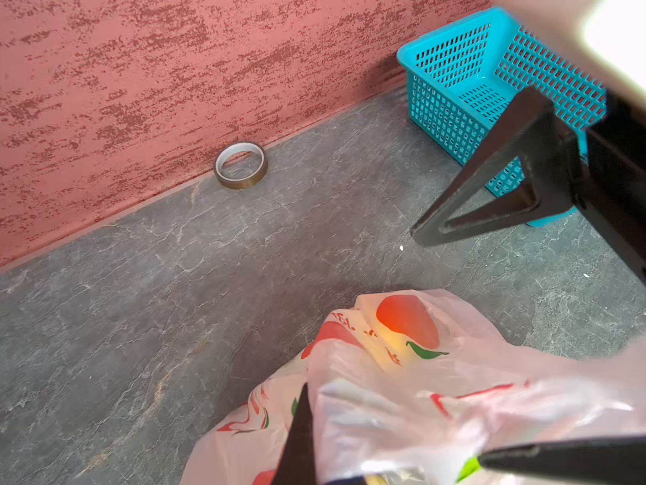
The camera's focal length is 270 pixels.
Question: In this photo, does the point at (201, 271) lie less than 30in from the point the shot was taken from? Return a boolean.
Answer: true

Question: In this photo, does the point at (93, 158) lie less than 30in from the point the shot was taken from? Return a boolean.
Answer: true

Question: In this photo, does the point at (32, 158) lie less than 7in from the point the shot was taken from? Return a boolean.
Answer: false

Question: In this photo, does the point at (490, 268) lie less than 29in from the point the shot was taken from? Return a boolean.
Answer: true

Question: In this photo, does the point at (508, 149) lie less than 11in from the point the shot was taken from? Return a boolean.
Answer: true

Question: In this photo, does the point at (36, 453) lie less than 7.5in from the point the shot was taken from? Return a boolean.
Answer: false

